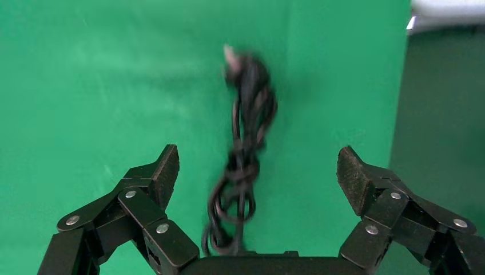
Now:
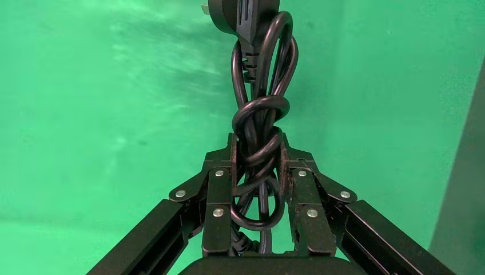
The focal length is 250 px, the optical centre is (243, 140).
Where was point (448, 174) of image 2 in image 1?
hidden
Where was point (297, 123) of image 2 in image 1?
[270, 160]
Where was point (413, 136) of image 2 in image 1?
hidden
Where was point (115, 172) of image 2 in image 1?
hidden
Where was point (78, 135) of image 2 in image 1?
[85, 174]
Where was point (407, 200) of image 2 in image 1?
hidden
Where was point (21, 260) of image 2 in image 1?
out of view
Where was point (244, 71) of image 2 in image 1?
moved
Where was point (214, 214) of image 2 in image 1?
on the gripper
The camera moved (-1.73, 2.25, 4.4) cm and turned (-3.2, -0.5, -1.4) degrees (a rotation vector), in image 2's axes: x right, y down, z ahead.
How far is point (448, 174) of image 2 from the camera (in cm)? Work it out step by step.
Match in image 1: hidden, so can't triangulate
Estimated depth ~ 23.8 cm
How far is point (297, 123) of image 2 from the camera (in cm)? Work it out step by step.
Match in image 1: (270, 160)
Lens distortion: small
Corrected for the turn = (270, 160) rotated by (3.2, 0.5, 1.4) degrees = (272, 147)
Shift in x = 272 - 297 = -25 px
Pixels from centre = 272 - 243 = 29 px
Depth = (focal length * move right - pixels from centre * move ahead) / shift = (250 * (-1.73) - 29 * 4.4) / (-25) = (-432.5 - 127.6) / (-25) = -560.1 / (-25) = 22.4 cm
